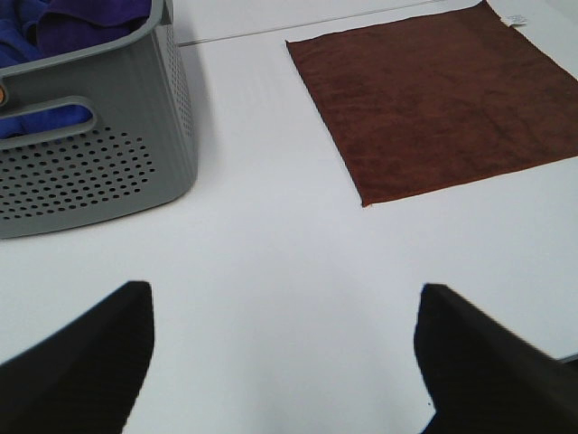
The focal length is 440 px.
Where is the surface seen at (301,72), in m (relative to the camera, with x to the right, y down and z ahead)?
(0.019, -0.176, 0.630)

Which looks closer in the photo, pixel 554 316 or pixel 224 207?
pixel 554 316

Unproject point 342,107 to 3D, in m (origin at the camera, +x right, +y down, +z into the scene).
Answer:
(0.071, -0.116, 0.575)

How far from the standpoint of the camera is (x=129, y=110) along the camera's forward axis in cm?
37.5

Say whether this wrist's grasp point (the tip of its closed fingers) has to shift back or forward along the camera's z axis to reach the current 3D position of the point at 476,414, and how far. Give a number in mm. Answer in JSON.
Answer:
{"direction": "back", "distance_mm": 31}

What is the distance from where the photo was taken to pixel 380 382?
0.352 m

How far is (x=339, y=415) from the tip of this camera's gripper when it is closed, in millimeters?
258

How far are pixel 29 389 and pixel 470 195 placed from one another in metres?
0.464

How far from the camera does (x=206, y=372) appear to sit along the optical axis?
0.366 meters

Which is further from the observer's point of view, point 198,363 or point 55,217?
point 55,217

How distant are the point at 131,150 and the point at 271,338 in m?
0.209

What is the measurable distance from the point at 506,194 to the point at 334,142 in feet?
0.637

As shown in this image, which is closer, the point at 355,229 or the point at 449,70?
the point at 355,229

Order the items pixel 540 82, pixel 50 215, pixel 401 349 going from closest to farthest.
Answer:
pixel 401 349 → pixel 50 215 → pixel 540 82

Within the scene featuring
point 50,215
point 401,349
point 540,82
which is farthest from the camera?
point 540,82

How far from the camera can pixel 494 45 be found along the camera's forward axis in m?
0.643

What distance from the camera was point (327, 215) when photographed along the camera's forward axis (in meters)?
0.463

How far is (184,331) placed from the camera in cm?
39.0

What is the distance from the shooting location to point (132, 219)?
1.560ft

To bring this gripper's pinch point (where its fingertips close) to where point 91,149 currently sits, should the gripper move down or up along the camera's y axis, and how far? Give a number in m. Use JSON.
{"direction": "up", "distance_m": 0.073}

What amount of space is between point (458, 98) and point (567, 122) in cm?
12.6

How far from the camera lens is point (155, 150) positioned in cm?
41.9

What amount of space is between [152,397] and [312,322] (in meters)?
0.142

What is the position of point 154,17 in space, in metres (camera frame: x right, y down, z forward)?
(-0.106, -0.143, 0.358)

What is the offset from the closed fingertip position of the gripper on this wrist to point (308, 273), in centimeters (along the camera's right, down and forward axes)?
(2.0, 4.0, 29.9)

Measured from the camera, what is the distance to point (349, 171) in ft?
1.645

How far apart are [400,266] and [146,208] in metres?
0.268
